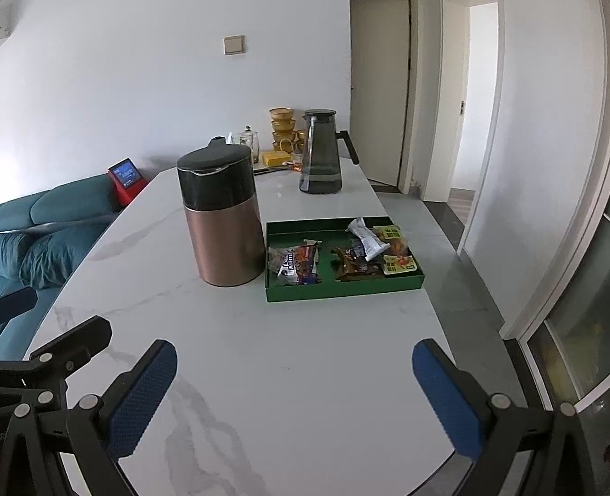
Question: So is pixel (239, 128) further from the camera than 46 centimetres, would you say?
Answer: yes

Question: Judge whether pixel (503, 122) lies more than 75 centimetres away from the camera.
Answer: yes

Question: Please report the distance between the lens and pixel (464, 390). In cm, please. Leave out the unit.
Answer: 7.3

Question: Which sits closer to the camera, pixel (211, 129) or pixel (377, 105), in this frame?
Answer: pixel (211, 129)

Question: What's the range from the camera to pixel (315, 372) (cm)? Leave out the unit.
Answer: 37.8

